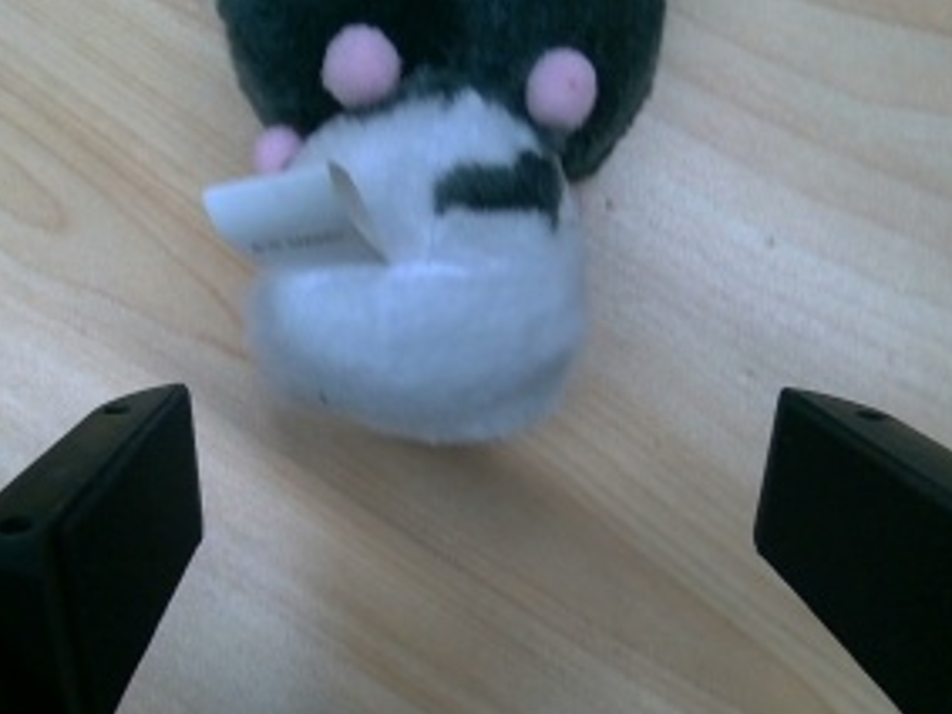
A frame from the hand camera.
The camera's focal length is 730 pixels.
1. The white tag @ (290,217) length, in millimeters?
Around 19 mm.
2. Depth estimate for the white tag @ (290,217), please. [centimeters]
Around 8.3 cm.
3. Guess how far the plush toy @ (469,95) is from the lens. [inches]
Around 3.9 in.
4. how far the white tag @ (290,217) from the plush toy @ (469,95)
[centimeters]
Around 3.3 cm.
